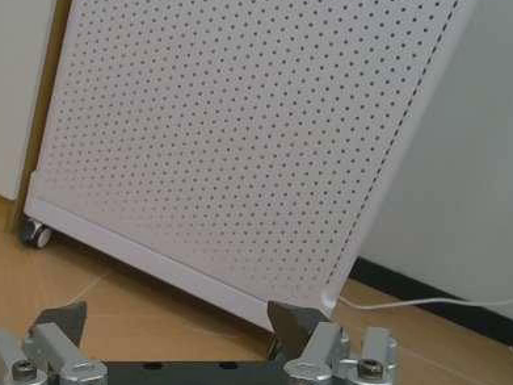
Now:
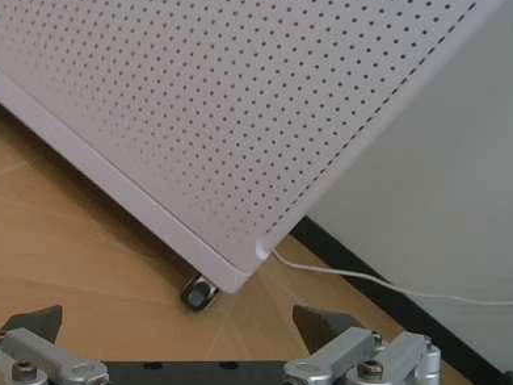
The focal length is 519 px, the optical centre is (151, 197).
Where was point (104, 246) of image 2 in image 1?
[187, 334]
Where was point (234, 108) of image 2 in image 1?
[264, 184]
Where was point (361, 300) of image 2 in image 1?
[444, 324]
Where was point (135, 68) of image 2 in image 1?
[172, 175]
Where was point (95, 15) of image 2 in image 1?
[127, 142]
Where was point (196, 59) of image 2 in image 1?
[220, 154]
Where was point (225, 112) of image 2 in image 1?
[258, 189]
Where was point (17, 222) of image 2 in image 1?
[107, 332]
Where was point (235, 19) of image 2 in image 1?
[243, 113]
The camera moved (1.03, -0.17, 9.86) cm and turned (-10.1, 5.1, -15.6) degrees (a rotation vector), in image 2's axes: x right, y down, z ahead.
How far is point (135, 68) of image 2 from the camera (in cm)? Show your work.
Same point in image 1: (172, 175)
Lens distortion: small
Corrected for the turn = (172, 175) rotated by (10.1, -5.1, 15.6) degrees = (144, 83)
Parallax in y = 83 − 68 = 15 px
Pixels from centre = 83 − 197 = -114 px
Depth = (focal length × move down − pixels from centre × move ahead) / parallax = (519 × (-0.17) − (-114) × 9.86) / 15 = (-88.23 − (-1124.04)) / 15 = 1035.81 / 15 = 69.1 cm
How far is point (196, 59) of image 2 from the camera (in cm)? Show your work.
Same point in image 1: (220, 154)
Lens distortion: small
Corrected for the turn = (220, 154) rotated by (10.1, -5.1, 15.6) degrees = (197, 76)
Parallax in y = 76 − 59 = 17 px
Pixels from centre = 76 − 197 = -121 px
Depth = (focal length × move down − pixels from centre × move ahead) / parallax = (519 × (-0.17) − (-121) × 9.86) / 17 = (-88.23 − (-1193.06)) / 17 = 1104.83 / 17 = 65.0 cm
